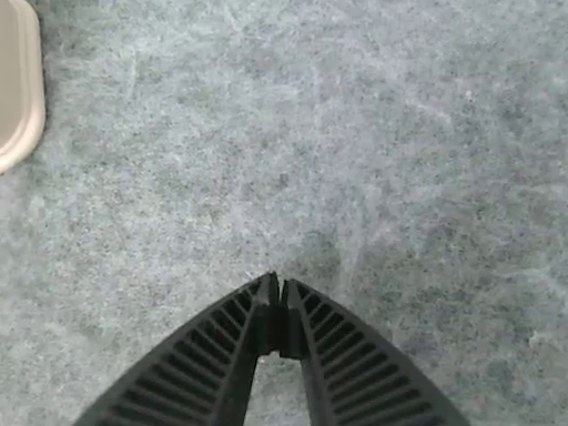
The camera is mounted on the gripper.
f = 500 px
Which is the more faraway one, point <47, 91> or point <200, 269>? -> point <47, 91>
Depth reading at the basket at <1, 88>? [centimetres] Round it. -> about 15 centimeters
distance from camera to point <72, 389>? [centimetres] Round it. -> about 15 centimeters
